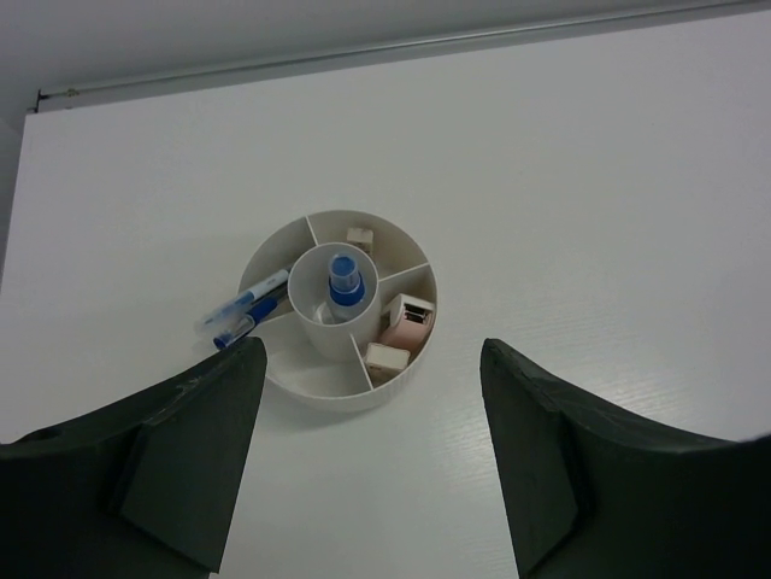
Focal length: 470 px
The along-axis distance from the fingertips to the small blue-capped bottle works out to 10.8 centimetres.
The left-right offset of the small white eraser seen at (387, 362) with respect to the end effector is 0.5 centimetres right.
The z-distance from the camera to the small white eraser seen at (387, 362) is 33.0 centimetres.
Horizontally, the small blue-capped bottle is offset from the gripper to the left.
